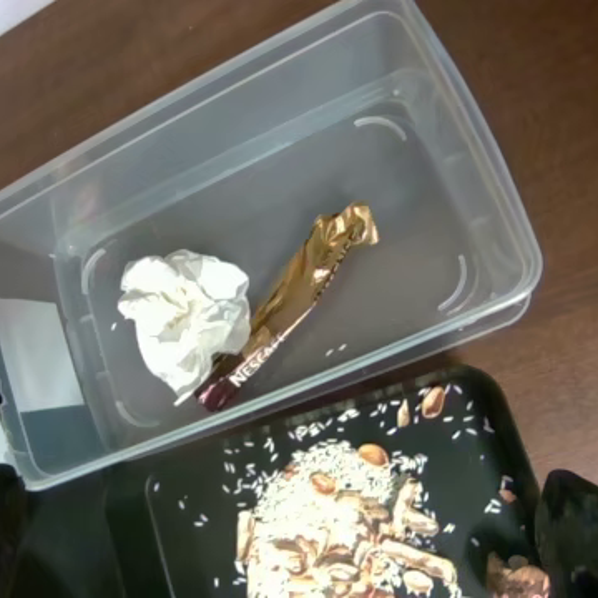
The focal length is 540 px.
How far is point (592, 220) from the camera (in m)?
0.337
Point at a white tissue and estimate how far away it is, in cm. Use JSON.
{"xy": [185, 301], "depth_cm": 35.5}
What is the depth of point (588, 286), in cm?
33.3
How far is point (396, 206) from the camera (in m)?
0.372
